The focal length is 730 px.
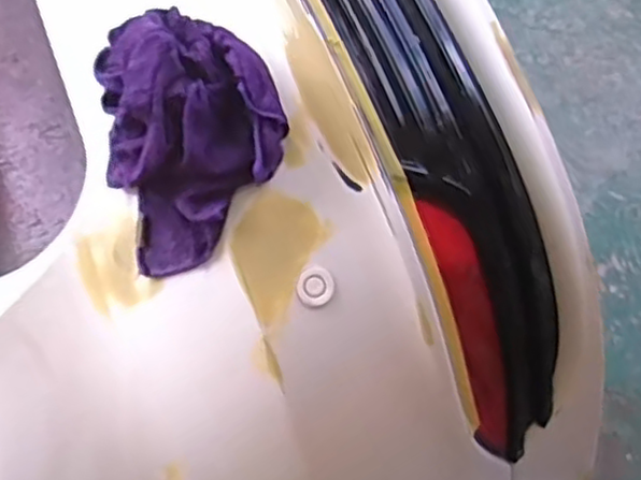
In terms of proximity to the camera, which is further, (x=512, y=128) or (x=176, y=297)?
(x=512, y=128)

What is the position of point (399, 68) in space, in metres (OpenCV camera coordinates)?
(0.073, -0.157, 0.652)

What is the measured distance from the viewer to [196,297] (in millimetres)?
593

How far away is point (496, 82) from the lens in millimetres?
685

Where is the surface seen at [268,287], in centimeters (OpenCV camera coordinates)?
(-3.8, 3.6, 58.6)

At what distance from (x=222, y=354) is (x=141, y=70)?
0.226 m

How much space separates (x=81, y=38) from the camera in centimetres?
73.1

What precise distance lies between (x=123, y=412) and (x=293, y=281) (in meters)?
0.165

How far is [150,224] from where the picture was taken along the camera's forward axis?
0.608m

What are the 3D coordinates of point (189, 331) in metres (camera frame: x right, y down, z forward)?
(-0.099, 0.071, 0.594)

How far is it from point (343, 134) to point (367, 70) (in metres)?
0.070

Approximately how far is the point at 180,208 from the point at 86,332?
12.5 centimetres

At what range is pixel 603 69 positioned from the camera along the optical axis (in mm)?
1927

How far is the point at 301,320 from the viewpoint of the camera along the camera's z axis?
0.587 m

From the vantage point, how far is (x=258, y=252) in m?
0.588

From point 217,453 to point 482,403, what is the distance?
0.234 m

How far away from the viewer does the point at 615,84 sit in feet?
6.083

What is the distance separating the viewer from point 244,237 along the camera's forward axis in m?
0.587

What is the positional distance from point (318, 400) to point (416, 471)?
121 mm
